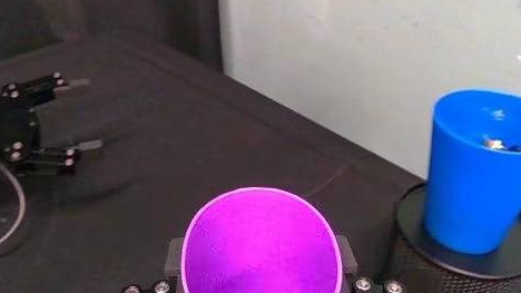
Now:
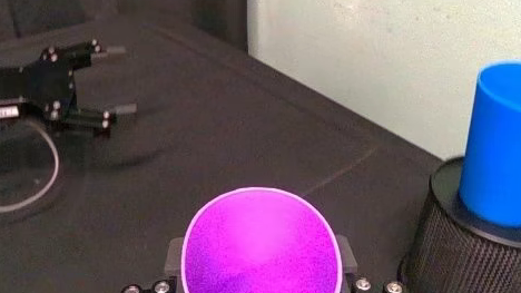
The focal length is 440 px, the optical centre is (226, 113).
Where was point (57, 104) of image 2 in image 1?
[18, 144]
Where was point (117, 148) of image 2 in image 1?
[87, 180]
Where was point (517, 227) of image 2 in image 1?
[481, 255]
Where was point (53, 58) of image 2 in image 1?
[14, 95]
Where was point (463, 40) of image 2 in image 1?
[432, 48]
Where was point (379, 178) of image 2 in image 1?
[351, 197]
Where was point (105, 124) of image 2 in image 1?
[68, 162]
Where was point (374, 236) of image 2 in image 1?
hidden
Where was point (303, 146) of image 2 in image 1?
[275, 167]
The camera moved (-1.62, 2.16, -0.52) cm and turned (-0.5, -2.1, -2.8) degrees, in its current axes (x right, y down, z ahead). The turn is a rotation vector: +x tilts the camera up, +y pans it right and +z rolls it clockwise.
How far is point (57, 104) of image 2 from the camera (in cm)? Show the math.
Match in image 1: (18, 144)
Lens distortion: small
With the camera's turn undone = (18, 144) rotated by (0.5, 2.1, 2.8) degrees = (36, 130)
Disparity in y = 130 - 104 = 26 px
Pixels from centre = 130 - 113 = 17 px
Depth = (focal length * move down - pixels from centre * move ahead) / disparity = (440 * 2.16 - 17 * (-0.52)) / 26 = (950.4 - (-8.84)) / 26 = 959.24 / 26 = 36.9 cm
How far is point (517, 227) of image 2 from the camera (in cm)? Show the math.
Match in image 1: (481, 255)
Lens distortion: small
With the camera's turn undone = (481, 255) rotated by (0.5, 2.1, 2.8) degrees = (495, 267)
Disparity in y = 267 - 227 = 40 px
Pixels from centre = 267 - 113 = 154 px
Depth = (focal length * move down - pixels from centre * move ahead) / disparity = (440 * 2.16 - 154 * (-0.52)) / 40 = (950.4 - (-80.08)) / 40 = 1030.48 / 40 = 25.8 cm
